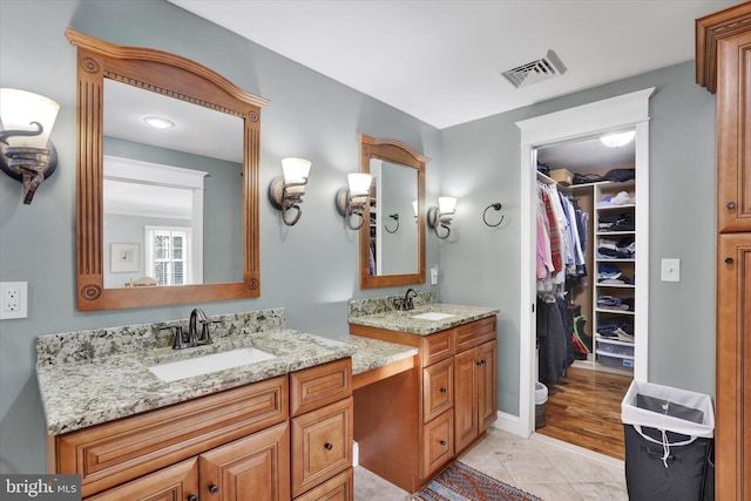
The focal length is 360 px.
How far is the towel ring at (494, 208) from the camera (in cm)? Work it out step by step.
Endpoints: (494, 202), (494, 228)
True size ≈ 20.1 cm
Apparent size = 228 − 202 = 26 px
Distance = focal length × true size / apparent size = 360 × 20.1 / 26 = 278.3 cm
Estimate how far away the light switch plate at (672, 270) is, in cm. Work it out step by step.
Endpoints: (670, 258), (670, 282)
True size ≈ 14.1 cm
Apparent size = 282 − 258 = 24 px
Distance = focal length × true size / apparent size = 360 × 14.1 / 24 = 211.5 cm
